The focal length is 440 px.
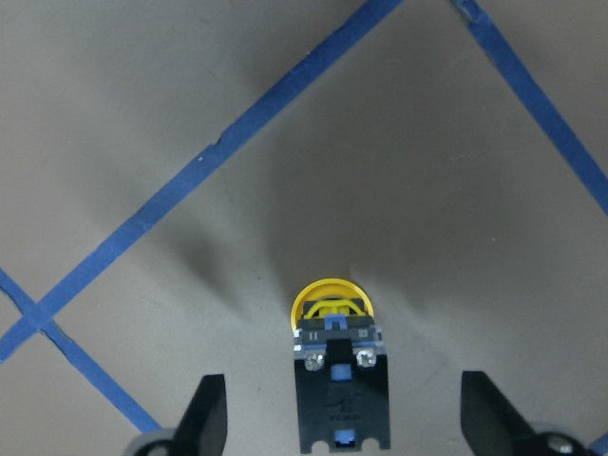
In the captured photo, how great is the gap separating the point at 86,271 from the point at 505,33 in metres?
0.21

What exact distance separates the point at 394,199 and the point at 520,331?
0.292 ft

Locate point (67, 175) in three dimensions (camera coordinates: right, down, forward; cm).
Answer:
(-10.7, -2.3, 19.6)

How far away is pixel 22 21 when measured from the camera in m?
0.18

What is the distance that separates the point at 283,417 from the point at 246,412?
0.02 meters

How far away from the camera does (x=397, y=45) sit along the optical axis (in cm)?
18.7

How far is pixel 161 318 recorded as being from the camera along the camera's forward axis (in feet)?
0.68

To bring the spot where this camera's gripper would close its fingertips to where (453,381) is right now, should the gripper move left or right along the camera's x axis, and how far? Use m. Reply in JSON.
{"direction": "right", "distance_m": 0.059}

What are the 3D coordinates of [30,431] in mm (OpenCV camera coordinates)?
(-139, 102, 219)

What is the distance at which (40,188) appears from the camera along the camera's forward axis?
0.646 feet

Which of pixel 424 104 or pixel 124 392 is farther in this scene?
pixel 124 392

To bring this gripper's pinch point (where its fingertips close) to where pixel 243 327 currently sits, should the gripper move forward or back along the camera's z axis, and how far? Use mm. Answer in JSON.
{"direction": "forward", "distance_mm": 49}

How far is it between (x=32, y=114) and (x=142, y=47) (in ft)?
0.19

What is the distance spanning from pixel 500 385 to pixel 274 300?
11.9 cm

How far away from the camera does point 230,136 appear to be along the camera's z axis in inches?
7.61

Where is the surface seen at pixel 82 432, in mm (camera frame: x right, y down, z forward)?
(-113, 103, 219)

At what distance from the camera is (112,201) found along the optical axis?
198 mm

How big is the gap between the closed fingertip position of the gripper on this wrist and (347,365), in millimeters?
32

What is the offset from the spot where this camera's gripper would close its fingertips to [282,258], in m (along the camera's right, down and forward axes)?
(-0.024, -0.044, 0.043)

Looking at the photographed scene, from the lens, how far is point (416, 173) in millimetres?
196

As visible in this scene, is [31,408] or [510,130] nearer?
[510,130]

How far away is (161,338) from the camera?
210 millimetres

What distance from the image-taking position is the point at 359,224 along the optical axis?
201mm

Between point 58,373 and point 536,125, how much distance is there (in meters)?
0.25
